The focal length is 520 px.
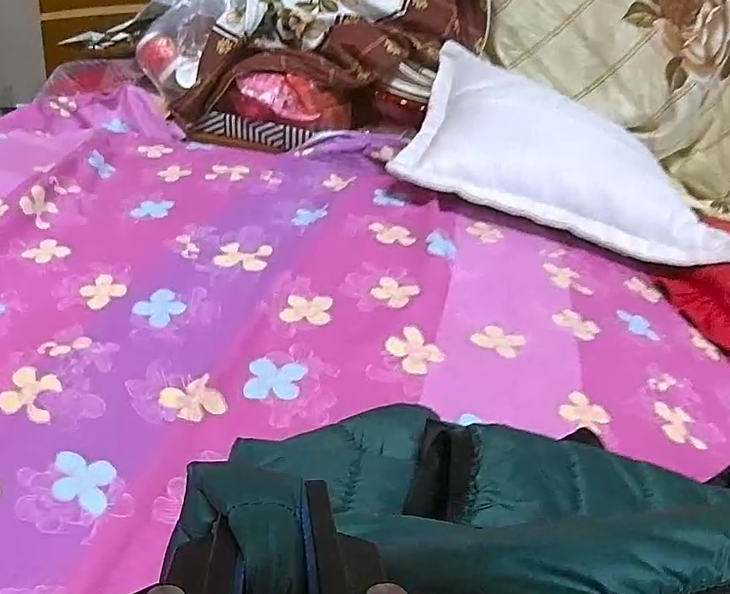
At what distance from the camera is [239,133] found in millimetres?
721

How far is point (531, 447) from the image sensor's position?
0.750ft

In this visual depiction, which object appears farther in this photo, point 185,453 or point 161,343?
point 161,343

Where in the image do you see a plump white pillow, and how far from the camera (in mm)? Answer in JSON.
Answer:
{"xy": [556, 160], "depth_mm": 540}

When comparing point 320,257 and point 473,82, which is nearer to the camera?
point 320,257

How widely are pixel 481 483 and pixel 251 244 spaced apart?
0.293 metres

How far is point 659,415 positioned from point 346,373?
245 mm

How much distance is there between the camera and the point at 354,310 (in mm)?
377

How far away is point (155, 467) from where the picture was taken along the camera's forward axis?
24.4cm

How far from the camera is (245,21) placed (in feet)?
2.261

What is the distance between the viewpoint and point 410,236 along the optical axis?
481mm

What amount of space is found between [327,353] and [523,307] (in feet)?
0.594

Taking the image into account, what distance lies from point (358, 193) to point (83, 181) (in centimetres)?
29.2

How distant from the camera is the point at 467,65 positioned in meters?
0.719

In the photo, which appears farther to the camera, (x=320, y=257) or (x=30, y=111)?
(x=30, y=111)

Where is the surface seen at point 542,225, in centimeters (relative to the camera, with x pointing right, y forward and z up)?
(19.9, 55.5, 8.3)

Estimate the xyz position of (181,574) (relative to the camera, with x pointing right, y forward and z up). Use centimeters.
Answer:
(-3.2, 7.9, -5.0)

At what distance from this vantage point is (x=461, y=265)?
453 millimetres

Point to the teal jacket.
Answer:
(573,523)
